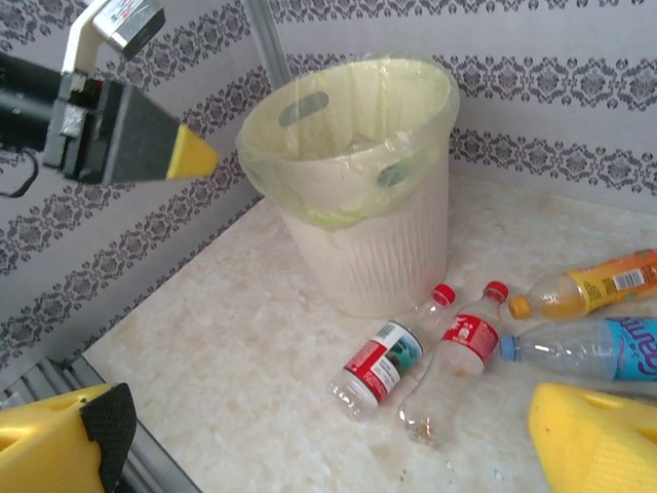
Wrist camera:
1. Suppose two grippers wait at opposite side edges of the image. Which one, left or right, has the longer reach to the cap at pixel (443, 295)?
left
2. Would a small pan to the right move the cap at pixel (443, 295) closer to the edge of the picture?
no
